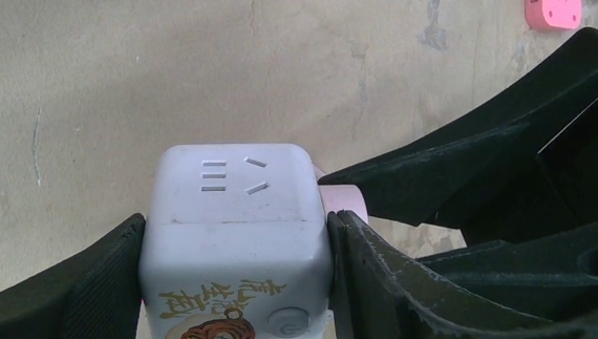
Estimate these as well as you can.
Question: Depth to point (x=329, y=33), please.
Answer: 290 millimeters

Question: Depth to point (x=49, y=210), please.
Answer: 207 millimeters

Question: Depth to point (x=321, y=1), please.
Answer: 285 millimeters

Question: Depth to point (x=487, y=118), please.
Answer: 175 millimeters

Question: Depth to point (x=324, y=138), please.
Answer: 294 millimeters

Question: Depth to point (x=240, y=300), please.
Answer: 132 millimeters

